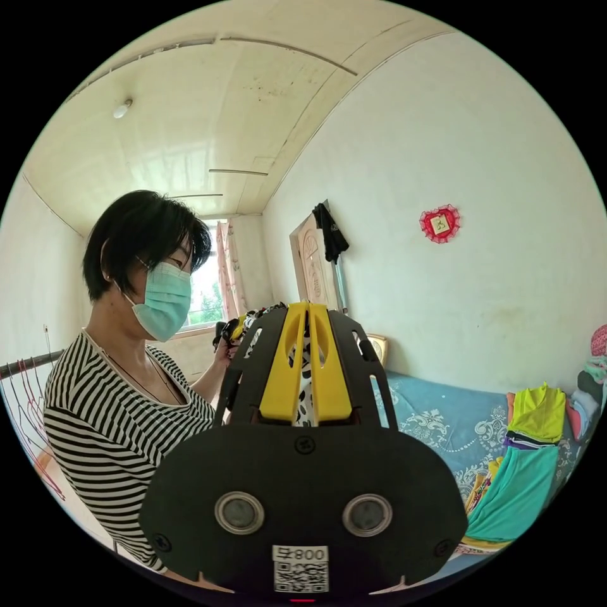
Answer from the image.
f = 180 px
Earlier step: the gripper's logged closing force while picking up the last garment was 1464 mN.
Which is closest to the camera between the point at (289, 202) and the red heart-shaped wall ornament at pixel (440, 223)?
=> The red heart-shaped wall ornament at pixel (440, 223)
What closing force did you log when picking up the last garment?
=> I logged a closing force of 1464 mN.
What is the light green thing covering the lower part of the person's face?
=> A face mask
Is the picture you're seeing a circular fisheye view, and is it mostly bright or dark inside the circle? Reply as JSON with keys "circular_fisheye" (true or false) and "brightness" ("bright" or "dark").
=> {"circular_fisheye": true, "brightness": "bright"}
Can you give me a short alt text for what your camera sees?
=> A person in a striped top stands in a bedroom beside a black and yellow gripper, with colourful clothes piled on a blue bed.
